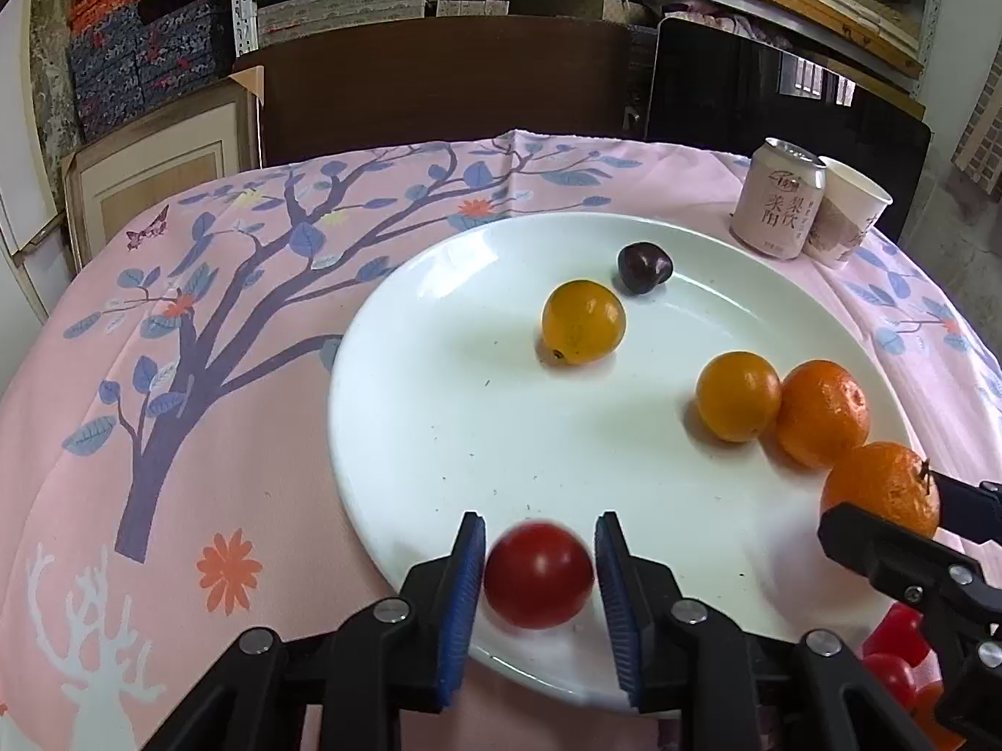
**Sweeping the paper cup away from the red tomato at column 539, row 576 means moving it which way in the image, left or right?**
right

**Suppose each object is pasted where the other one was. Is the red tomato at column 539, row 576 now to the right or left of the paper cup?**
right

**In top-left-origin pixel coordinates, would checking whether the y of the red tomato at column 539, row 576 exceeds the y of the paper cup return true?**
yes

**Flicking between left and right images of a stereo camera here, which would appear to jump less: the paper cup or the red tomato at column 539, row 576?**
the paper cup

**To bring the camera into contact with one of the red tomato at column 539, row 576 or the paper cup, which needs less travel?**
the red tomato

